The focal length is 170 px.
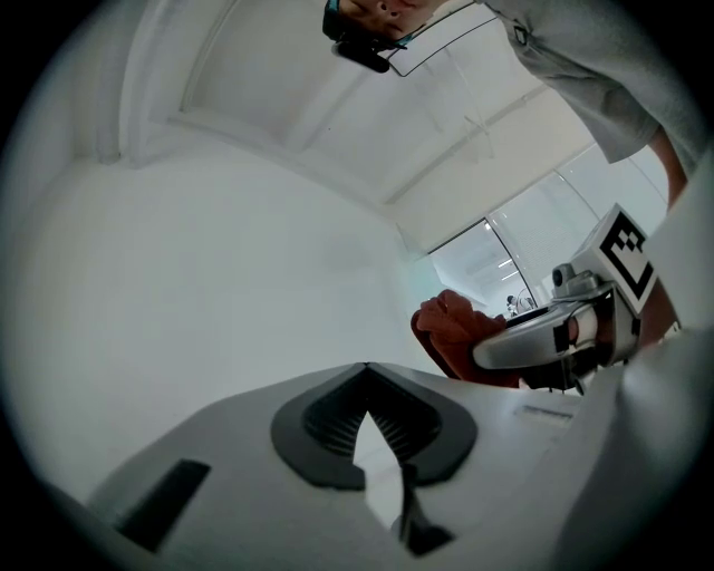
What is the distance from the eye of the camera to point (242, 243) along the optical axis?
2.191ft

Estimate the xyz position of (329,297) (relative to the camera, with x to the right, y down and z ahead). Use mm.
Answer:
(-157, 71, 866)

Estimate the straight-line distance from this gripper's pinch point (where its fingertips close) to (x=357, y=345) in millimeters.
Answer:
765

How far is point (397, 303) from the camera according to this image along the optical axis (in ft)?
4.12

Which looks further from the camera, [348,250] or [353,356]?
[348,250]

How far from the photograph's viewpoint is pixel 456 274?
2.74 m

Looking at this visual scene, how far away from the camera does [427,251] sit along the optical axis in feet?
7.73

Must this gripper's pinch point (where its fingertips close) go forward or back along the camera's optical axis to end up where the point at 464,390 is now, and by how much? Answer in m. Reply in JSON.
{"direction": "back", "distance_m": 0.045}

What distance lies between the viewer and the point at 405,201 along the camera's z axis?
2199 millimetres

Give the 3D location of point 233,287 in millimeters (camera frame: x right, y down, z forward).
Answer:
(-488, 14, 564)

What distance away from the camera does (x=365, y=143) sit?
4.983 feet

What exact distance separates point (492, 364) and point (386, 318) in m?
1.01

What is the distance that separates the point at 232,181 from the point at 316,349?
106.4cm

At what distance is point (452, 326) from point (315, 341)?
66.3 centimetres

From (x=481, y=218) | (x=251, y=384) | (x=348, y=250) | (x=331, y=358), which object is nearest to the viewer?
(x=251, y=384)

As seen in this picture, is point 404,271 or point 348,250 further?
point 404,271

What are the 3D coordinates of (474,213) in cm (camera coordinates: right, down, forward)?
(150.7, -92.2, 186.9)

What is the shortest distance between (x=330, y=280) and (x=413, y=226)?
1.85 meters

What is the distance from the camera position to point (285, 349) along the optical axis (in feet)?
1.95

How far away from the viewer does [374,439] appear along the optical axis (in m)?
0.59

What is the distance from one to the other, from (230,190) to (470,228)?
256.8 cm

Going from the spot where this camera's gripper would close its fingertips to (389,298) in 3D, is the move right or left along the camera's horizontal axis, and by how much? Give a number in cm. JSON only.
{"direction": "right", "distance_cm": 21.4}

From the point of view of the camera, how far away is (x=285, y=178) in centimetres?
112.4

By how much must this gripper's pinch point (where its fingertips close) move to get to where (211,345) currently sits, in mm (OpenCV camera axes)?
(-493, 148, 317)

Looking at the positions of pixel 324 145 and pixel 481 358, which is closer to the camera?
pixel 481 358

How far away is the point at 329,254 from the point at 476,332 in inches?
38.67

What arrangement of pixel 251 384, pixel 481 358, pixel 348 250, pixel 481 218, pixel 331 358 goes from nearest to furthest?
pixel 481 358
pixel 251 384
pixel 331 358
pixel 348 250
pixel 481 218
